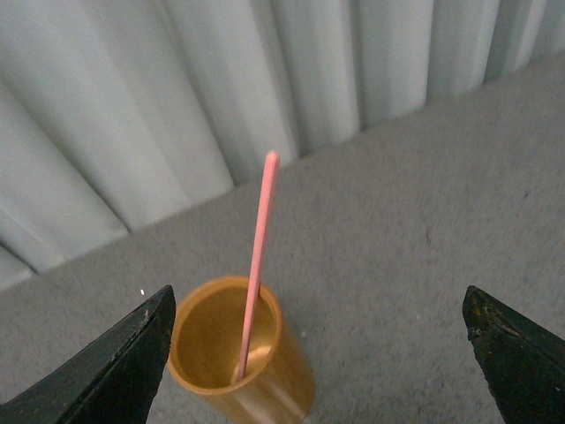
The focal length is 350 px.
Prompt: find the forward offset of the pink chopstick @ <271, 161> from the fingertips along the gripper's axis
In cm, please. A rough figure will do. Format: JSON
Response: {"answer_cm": 12}

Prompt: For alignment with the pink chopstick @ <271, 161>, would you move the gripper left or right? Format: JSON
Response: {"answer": "left"}

